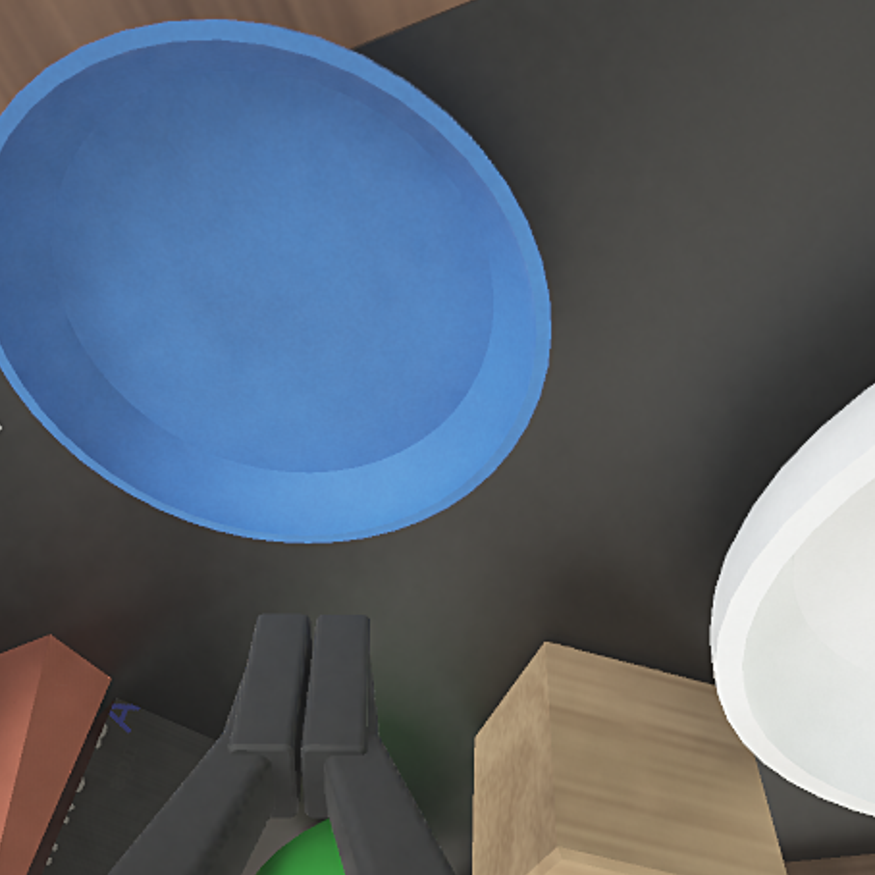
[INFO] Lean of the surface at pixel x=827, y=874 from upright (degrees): 0°
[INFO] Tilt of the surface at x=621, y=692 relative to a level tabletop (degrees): 90°
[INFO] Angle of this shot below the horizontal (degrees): 50°
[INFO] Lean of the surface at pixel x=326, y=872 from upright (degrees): 20°
